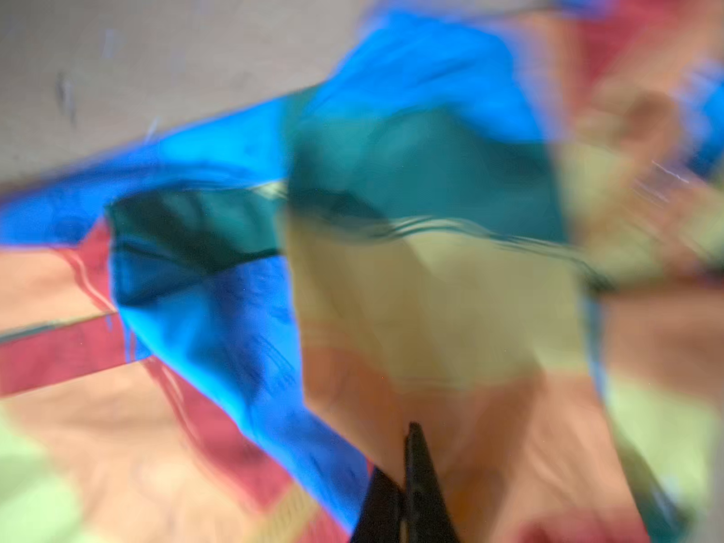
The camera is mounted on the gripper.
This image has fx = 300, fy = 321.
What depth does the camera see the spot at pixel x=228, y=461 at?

~146 millimeters

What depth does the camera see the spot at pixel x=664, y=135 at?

~149 millimeters

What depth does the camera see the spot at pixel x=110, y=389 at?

~150 millimeters

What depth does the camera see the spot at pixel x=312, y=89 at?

~163 millimeters

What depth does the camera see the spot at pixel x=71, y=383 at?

~150 millimeters

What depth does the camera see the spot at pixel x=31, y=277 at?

~153 millimeters

